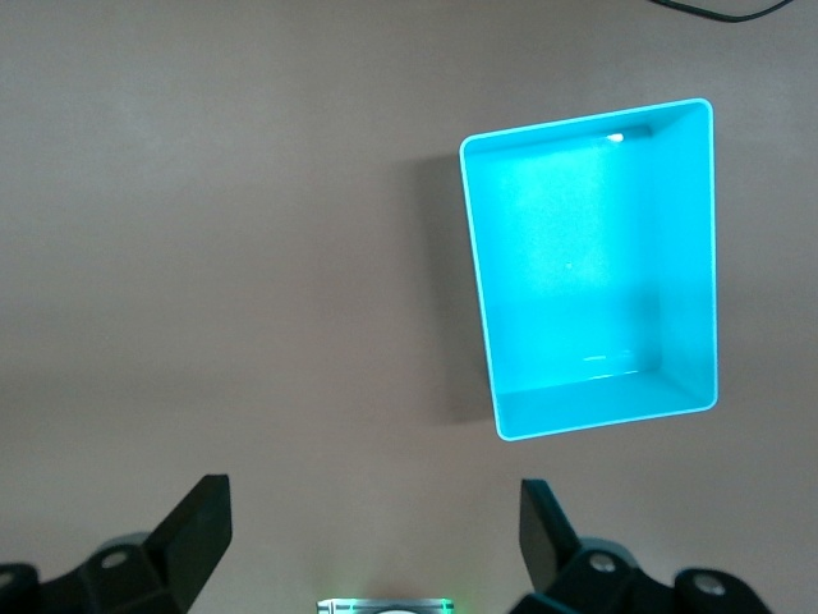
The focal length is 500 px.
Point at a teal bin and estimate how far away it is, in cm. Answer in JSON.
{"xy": [592, 210], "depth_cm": 58.0}
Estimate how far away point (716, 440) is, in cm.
65.0
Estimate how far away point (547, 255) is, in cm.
59.1
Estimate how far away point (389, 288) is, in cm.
60.3
